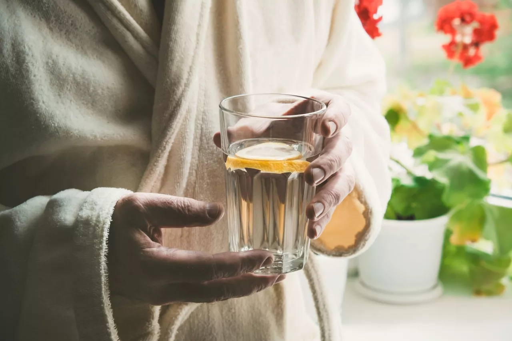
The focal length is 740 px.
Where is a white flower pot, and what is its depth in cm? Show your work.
Location: (404, 256)
Edge pixels: (365, 285), (447, 222)
Size in pixels = √((447 - 365)² + (285 - 222)²) = 103 px
True size ≈ 14.6 cm
Distance = focal length × true size / size in pixels = 740 × 14.6 / 103 = 104.9 cm
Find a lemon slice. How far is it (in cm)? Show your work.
Location: (269, 158)
Edge pixels: (227, 158), (309, 162)
Size in pixels = √((309 - 227)² + (162 - 158)²) = 82 px
True size ≈ 6.4 cm
Distance = focal length × true size / size in pixels = 740 × 6.4 / 82 = 57.8 cm
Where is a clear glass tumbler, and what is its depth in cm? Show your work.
Location: (270, 173)
Edge pixels: (268, 94), (273, 273)
Size in pixels = √((273 - 268)² + (273 - 94)²) = 179 px
True size ≈ 14.6 cm
Distance = focal length × true size / size in pixels = 740 × 14.6 / 179 = 60.4 cm
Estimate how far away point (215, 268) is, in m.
0.557
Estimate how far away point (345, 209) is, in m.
0.736
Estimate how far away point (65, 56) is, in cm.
63.3
